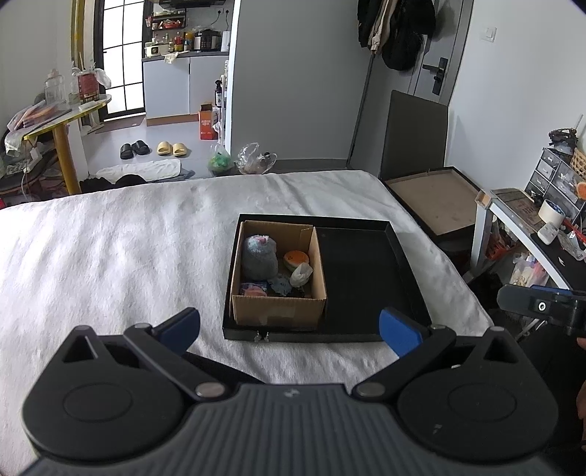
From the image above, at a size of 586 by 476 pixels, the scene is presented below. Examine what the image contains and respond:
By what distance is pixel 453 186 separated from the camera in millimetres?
938

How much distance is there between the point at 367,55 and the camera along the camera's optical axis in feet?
4.743

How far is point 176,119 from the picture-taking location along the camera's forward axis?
2385 mm

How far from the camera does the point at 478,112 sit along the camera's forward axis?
0.859 metres

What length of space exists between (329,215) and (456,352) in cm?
68.5

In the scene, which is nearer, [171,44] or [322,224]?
[322,224]

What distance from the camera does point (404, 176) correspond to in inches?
37.97

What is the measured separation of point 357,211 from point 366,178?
20.9cm

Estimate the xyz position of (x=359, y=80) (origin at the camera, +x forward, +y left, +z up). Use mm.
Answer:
(1571, -445, 1049)

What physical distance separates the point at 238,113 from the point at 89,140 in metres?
1.815

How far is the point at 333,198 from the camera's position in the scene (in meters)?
0.813

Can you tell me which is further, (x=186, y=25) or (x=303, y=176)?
(x=186, y=25)

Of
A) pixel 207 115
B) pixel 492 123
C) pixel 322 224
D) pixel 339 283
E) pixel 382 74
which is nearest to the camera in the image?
pixel 339 283

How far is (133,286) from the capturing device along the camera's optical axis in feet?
1.600

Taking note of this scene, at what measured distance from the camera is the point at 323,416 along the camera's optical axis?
5.0cm

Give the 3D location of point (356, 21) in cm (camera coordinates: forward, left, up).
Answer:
(127.2, -39.6, 134.9)

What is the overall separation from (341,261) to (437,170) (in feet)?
2.275

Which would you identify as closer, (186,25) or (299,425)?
(299,425)

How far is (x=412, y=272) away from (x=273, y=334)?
339 millimetres

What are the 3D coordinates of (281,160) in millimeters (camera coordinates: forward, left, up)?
(1811, 77, 529)

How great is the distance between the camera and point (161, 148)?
1.833 metres

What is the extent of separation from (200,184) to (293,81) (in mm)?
1079

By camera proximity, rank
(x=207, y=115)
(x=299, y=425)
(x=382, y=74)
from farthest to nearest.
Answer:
(x=207, y=115) → (x=382, y=74) → (x=299, y=425)
